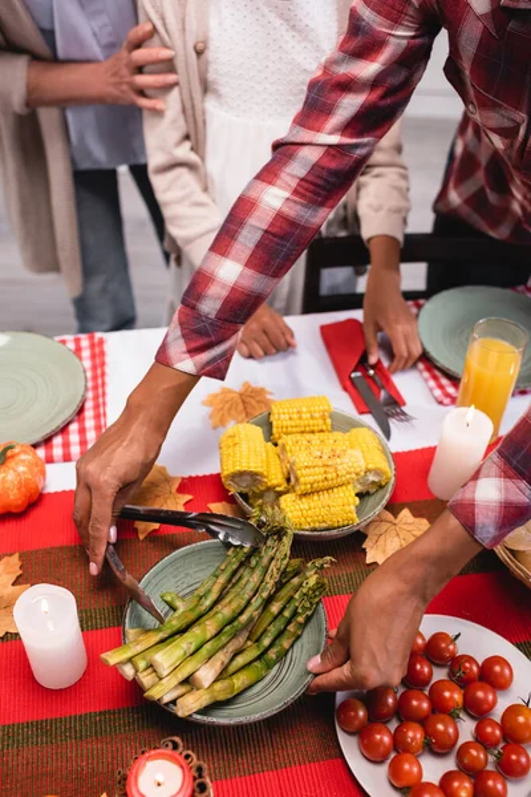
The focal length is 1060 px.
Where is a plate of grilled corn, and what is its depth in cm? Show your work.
Location: (309, 466)
Opposite edges: (219, 441), (392, 489)
Apparent size = √((392 − 219)² + (489 − 441)²) = 180 px
Physical size ≈ 19.0 cm
Depth = focal length × physical size / apparent size = 1060 × 19.0 / 180 = 111.9 cm
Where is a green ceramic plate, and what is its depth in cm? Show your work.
Location: (263, 691)
Opposite edges: (157, 563), (292, 702)
Apparent size = √((292 − 157)² + (702 − 563)²) = 194 px
Physical size ≈ 18.3 cm
Depth = focal length × physical size / apparent size = 1060 × 18.3 / 194 = 100.0 cm
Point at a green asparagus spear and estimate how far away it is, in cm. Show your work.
Location: (250, 670)
Opposite edges: (179, 716), (319, 599)
Apparent size = √((319 − 179)² + (716 − 599)²) = 182 px
Physical size ≈ 16.6 cm
Depth = focal length × physical size / apparent size = 1060 × 16.6 / 182 = 96.7 cm
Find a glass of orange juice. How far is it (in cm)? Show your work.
Location: (491, 367)
Opposite edges: (493, 439), (502, 319)
Apparent size = √((502 − 493)² + (439 − 319)²) = 120 px
Physical size ≈ 13.8 cm
Depth = focal length × physical size / apparent size = 1060 × 13.8 / 120 = 121.9 cm
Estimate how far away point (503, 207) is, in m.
1.462
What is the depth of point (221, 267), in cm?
112.5
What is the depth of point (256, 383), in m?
1.335
